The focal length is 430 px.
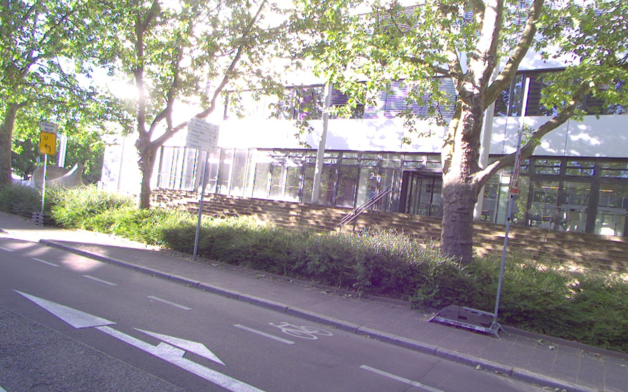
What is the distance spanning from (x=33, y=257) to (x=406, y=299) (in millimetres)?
8066

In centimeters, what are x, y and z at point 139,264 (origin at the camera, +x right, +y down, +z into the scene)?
(-406, 154, 1011)

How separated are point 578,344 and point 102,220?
13.3m

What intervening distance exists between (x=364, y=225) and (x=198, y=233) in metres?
7.75

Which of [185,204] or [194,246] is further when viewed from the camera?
[185,204]

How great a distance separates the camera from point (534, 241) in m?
14.1

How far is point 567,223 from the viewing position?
1827cm

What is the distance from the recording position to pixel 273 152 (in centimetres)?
2755

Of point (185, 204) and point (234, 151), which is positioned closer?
point (185, 204)

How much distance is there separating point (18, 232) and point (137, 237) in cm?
371

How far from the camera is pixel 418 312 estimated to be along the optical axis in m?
7.95

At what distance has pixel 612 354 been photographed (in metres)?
6.39

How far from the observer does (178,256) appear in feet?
39.0

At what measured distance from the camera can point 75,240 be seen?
12.6 metres

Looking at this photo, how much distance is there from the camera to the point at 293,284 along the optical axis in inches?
376

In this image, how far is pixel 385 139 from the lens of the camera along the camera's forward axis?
23.1 meters

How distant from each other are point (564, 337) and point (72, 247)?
11415 millimetres

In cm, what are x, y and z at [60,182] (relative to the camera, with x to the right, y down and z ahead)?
(-1051, -54, 1827)

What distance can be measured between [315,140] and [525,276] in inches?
724

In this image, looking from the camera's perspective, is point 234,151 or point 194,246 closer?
point 194,246

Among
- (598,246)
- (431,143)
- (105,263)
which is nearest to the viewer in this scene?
(105,263)

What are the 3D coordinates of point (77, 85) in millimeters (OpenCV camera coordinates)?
(-11594, -5168, 21851)

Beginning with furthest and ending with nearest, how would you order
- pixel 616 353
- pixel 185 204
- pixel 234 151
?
1. pixel 234 151
2. pixel 185 204
3. pixel 616 353
